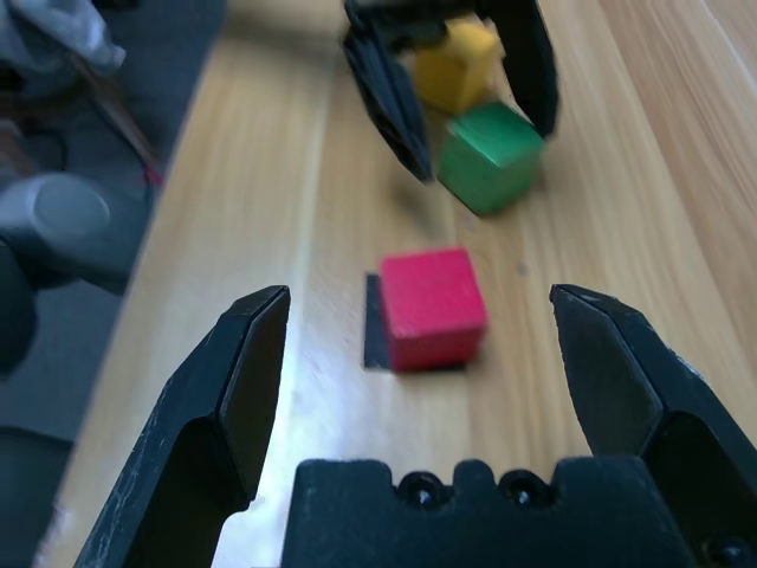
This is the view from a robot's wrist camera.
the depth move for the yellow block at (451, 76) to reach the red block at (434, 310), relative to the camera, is closer
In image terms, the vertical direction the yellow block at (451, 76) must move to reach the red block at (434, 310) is down.
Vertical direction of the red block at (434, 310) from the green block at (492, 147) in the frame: down
